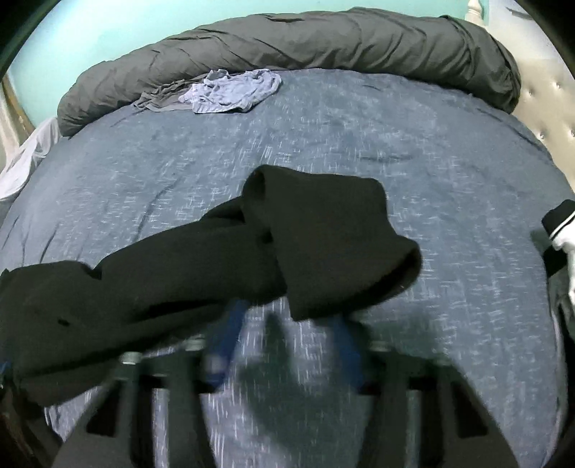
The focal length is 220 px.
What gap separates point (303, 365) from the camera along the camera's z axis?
12.6 cm

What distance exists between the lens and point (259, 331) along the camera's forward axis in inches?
5.52

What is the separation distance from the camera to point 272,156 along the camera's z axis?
23.7cm

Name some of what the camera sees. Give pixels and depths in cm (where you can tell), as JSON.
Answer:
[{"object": "crumpled pale blue cloth", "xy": [234, 90], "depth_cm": 35.3}, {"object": "sleeve", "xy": [323, 245], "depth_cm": 10.3}, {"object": "rolled grey duvet", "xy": [288, 47]}]

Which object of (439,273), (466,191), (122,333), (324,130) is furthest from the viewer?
(324,130)

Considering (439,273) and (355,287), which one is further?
(439,273)

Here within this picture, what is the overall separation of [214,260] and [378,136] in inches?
10.11

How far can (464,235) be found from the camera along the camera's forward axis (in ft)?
0.535

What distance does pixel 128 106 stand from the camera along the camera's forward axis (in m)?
0.452

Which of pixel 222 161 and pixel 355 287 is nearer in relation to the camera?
pixel 355 287

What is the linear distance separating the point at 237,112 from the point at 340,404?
40.3cm

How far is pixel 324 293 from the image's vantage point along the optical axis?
0.305 ft

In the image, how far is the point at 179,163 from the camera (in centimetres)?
25.0

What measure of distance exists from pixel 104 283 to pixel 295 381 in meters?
0.169

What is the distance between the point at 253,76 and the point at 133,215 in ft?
1.307

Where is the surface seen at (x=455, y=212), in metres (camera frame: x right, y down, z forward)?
(0.178, -0.035, 0.178)

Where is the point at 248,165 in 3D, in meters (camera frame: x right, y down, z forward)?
(-0.042, -0.090, 0.232)

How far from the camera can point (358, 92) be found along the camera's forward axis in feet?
1.108
